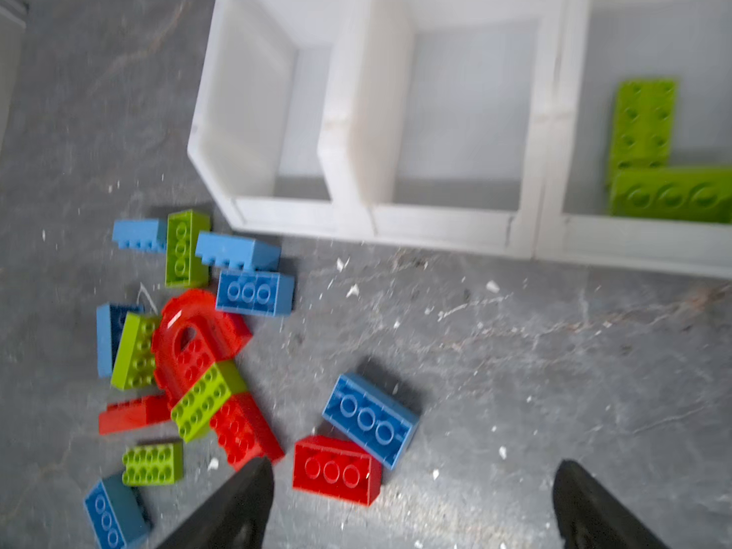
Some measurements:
Imagine a barrier running down the right edge of the frame. Which would be nearer to it sideways, the small green brick at <187, 274> or the blue brick at <363, 411>?
a: the blue brick
b: the small green brick
a
If you slide a card upward over the picture from the bottom, which of the small green brick at <187, 274> or the blue brick at <363, 411> disappears later?
a: the blue brick
b: the small green brick
b
Would sliding the lime green brick at <154, 462> leftward in the image start closing the horizontal gap to the blue brick at <363, 411>?
a: no
b: yes
a
If this photo were printed mirror-reversed across a two-page spread, which page would the small green brick at <187, 274> be on, right or left?
a: left
b: right
b
